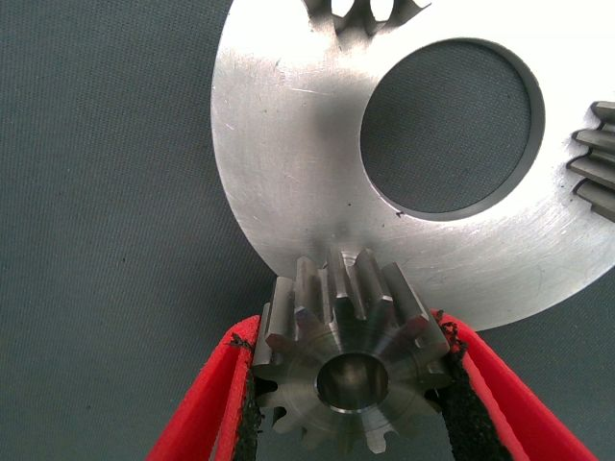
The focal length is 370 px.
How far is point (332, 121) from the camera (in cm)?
10.4
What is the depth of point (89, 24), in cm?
10.5
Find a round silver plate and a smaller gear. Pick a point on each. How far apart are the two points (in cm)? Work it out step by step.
Round silver plate: at (288, 173), depth ~ 11.0 cm
Smaller gear: at (347, 376), depth ~ 8.1 cm
Difference in the image plane ~ 5.1 cm
Depth difference = 11.0 - 8.1 = 2.9 cm
Straight-line distance = sqrt(difference in the image plane**2 + depth difference**2) = sqrt(5.1**2 + 2.9**2) = 5.9 cm
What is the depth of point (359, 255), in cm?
9.4
